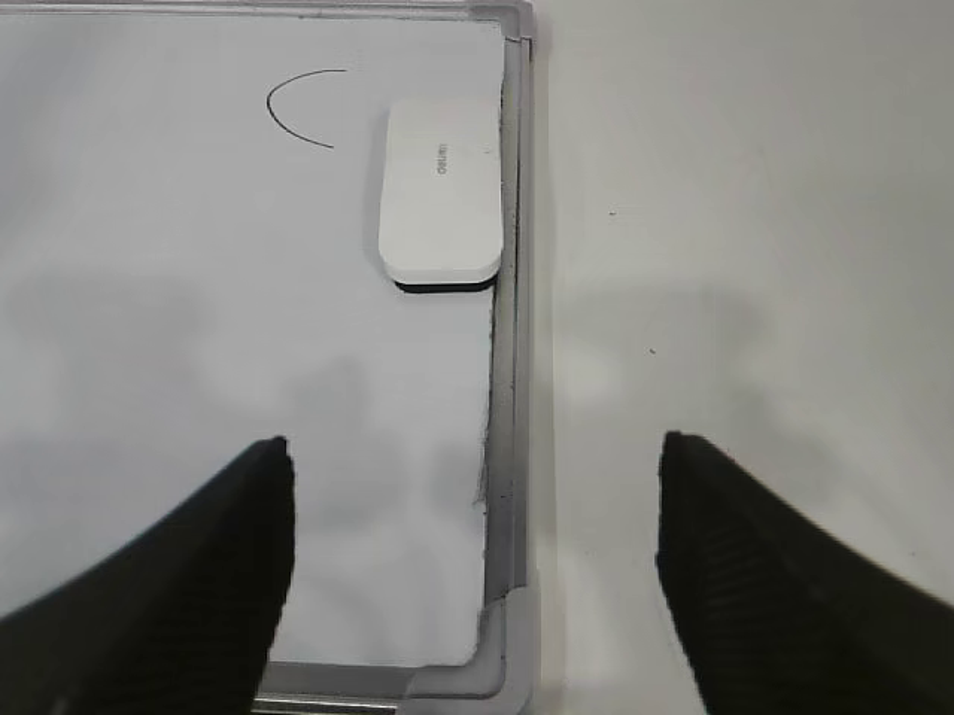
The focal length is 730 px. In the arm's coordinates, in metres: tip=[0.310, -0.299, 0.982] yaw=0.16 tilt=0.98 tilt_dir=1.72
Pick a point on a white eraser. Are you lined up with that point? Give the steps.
White eraser: pixel (441, 215)
Spot straight below the gripper: (462, 652)
Gap right in the picture: about -0.009 m
Gap up in the picture: about 0.213 m
Picture right, in the arm's axes = (cos(yaw), sin(yaw)) = (cos(0.16), sin(0.16)) = (0.987, 0.159)
Picture up, in the arm's axes = (-sin(yaw), cos(yaw)) = (-0.159, 0.987)
Move = gap right * picture right + gap up * picture up = -0.009 * (0.987, 0.159) + 0.213 * (-0.159, 0.987) = (-0.043, 0.209) m
New position = tip + move = (0.310, -0.299) + (-0.043, 0.209) = (0.267, -0.090) m
Length of the move = sqrt((-0.043)^2 + 0.209^2) = 0.213 m
Lined up (within 0.02 m)? 0.213 >= 0.02, so no
